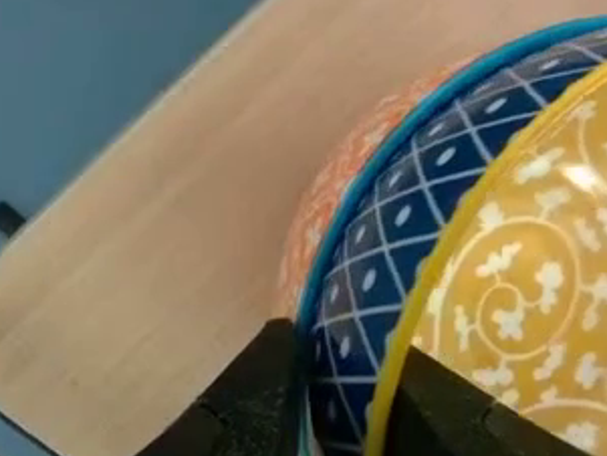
Q1. What is the distance between the camera and the spot at pixel (525, 103)? (Unit: centimeters)
A1. 9 cm

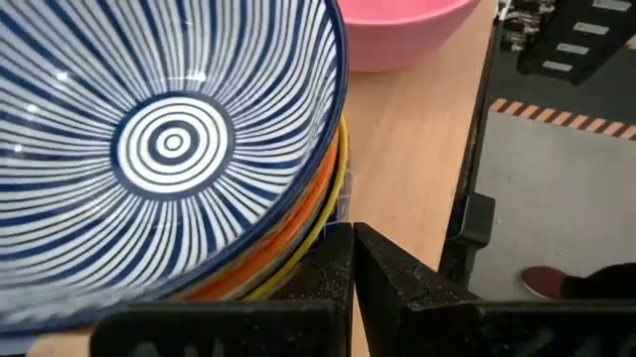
Q2. What is the distance between the camera and the spot at pixel (71, 190)? (Unit: centimeters)
A2. 14 cm

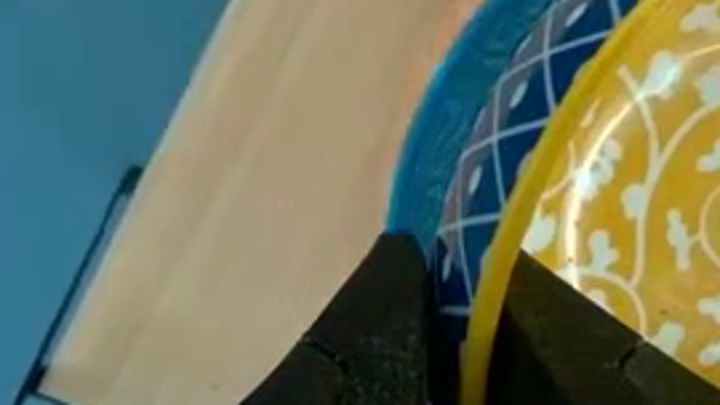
Q3. What is the distance between the camera and the spot at pixel (454, 315)? (Unit: centimeters)
A3. 8 cm

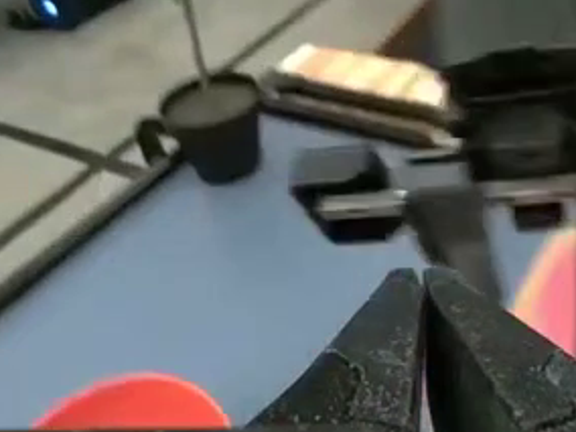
Q4. What is the distance between the camera and the spot at pixel (165, 345)? (Unit: centimeters)
A4. 65 cm

